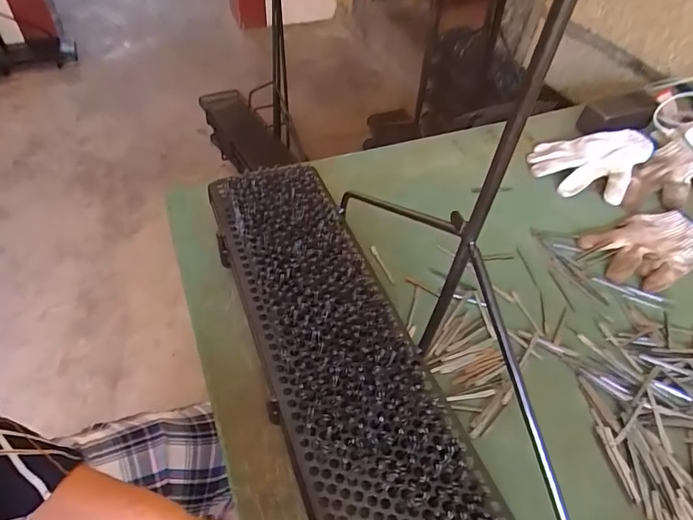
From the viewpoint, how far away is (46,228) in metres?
1.51

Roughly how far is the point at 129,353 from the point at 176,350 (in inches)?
4.94

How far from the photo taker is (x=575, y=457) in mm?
456

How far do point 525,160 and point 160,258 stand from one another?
1.07 m

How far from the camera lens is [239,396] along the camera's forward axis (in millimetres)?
458

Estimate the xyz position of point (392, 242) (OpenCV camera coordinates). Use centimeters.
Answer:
(6.1, -2.4, 60.9)

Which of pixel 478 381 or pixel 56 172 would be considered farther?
pixel 56 172

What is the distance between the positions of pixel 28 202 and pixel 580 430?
5.884ft

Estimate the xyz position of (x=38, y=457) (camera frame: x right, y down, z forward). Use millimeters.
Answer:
(-202, 129, 284)

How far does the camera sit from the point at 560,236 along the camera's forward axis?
655 millimetres

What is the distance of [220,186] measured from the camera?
0.58 meters

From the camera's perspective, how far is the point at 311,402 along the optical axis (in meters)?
0.39

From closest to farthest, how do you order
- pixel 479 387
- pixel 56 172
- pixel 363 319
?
pixel 363 319
pixel 479 387
pixel 56 172

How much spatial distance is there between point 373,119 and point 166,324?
1.03 metres

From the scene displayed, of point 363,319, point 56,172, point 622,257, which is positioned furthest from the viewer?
point 56,172

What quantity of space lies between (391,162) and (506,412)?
43.1 centimetres

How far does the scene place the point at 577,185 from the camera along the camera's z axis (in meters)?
0.72

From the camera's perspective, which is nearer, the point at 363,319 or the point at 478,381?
the point at 363,319

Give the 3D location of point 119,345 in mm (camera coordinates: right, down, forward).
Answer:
(-614, 232, 1187)

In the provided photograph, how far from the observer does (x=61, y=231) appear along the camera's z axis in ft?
4.85

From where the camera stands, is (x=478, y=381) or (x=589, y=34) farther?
(x=589, y=34)

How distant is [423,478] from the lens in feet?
1.16

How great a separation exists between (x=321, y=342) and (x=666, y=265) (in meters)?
0.49
